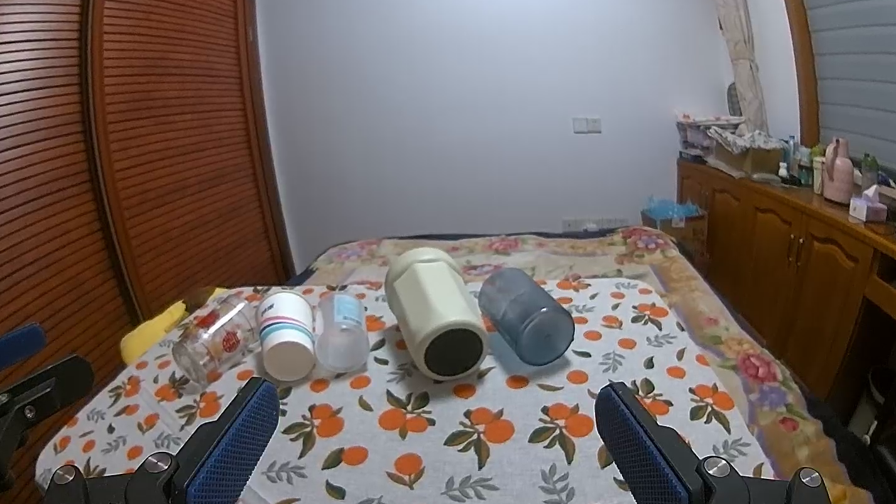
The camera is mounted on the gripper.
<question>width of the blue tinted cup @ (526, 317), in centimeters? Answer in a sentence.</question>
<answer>A gripper closing on the blue tinted cup @ (526, 317) needs an opening of about 6.2 centimeters.</answer>
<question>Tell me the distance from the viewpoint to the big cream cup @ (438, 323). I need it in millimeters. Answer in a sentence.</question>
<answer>In this image, the depth of the big cream cup @ (438, 323) is roughly 322 millimeters.</answer>
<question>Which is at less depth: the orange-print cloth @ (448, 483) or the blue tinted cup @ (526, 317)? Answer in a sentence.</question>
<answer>Out of the orange-print cloth @ (448, 483) and the blue tinted cup @ (526, 317), closest to the camera is the orange-print cloth.</answer>
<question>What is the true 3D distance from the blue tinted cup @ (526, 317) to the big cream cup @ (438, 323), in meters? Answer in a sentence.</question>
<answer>The 3D distance between the blue tinted cup @ (526, 317) and the big cream cup @ (438, 323) comes to 0.082 meters.</answer>
